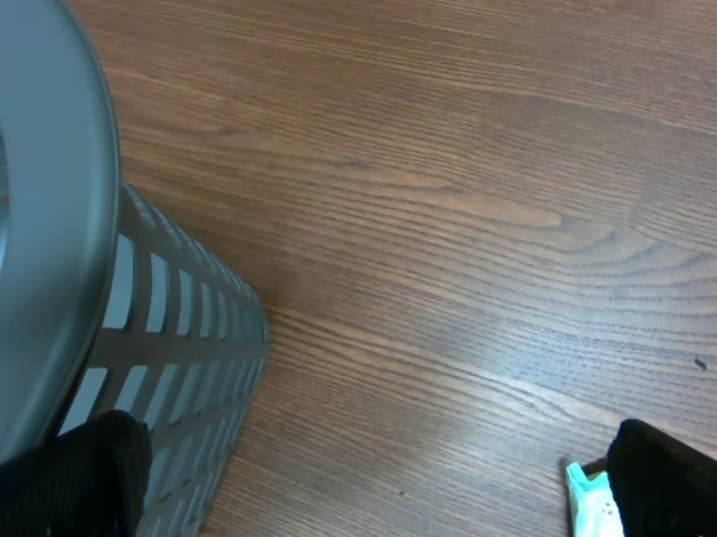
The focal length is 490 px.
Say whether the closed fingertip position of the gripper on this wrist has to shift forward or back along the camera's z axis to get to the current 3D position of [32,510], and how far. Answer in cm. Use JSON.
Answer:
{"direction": "back", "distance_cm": 2.6}

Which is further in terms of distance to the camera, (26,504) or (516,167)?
(516,167)

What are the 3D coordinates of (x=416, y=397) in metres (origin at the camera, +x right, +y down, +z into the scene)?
(0.041, 0.091, 0.339)

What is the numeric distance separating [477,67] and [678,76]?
0.498 ft

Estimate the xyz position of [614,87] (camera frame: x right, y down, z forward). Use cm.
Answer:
(19.6, -13.9, 36.2)

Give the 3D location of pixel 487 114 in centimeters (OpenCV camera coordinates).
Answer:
(10.0, -11.9, 37.1)

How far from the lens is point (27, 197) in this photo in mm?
85

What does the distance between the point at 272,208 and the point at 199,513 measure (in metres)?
0.215

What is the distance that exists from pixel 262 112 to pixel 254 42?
6.6 cm

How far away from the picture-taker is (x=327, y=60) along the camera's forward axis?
1.303 feet

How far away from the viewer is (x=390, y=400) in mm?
341

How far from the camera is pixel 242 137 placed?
39.3 cm

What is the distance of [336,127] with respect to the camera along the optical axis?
1.262 ft

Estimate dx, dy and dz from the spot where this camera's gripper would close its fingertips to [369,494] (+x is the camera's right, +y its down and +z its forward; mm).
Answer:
(6, 122, 237)

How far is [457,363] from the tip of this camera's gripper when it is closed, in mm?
256

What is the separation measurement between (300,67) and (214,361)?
0.277 meters

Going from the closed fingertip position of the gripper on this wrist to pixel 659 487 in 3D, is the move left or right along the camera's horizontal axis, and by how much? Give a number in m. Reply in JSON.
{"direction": "right", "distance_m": 0.048}

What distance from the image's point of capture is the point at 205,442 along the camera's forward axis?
242mm

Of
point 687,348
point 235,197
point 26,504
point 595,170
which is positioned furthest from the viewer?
point 235,197

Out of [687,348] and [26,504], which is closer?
[26,504]

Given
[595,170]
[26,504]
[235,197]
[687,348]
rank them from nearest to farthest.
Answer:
[26,504] < [687,348] < [595,170] < [235,197]

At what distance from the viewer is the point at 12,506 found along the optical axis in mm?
65

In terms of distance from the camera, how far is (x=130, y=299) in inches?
5.05

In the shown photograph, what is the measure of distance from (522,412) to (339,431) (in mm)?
127

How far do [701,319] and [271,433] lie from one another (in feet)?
1.021

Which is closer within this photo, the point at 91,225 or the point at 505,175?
the point at 91,225

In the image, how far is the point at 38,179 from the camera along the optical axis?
0.086 metres
